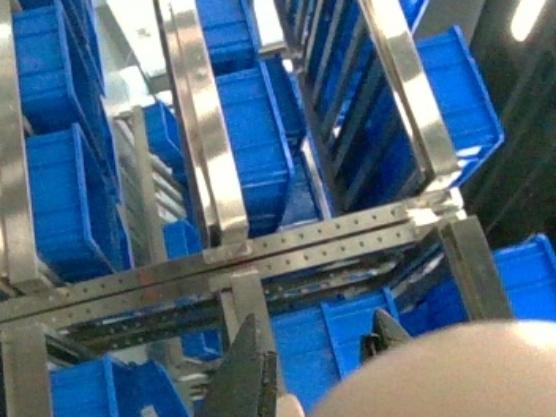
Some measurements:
(1) Is the distance from the camera to pixel (x=19, y=395) smaller than the distance from the camera to pixel (x=27, y=130)?
Solution: Yes
(2) From where this photo was taken, how far away is pixel (x=401, y=2)?
Solution: 188 cm
(3) Estimate depth: pixel (x=202, y=105).
Solution: 170 cm
(4) What's the camera's distance to pixel (x=163, y=10)?
Solution: 178 cm
(5) What's the depth of pixel (x=35, y=250) in this frame?
Solution: 162 cm
